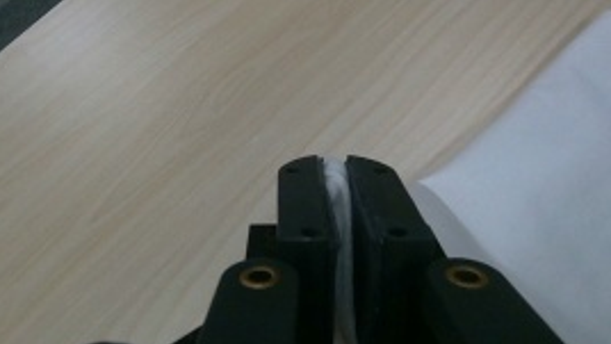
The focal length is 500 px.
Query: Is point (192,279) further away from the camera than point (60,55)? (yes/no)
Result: no
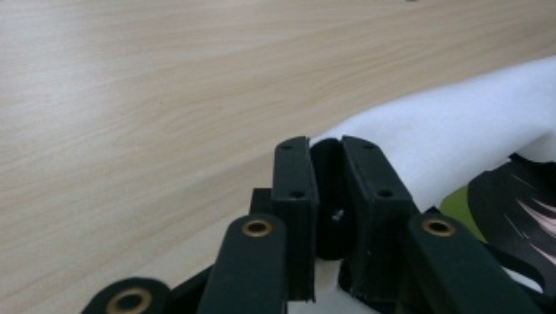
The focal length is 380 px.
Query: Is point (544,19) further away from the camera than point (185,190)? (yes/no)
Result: yes
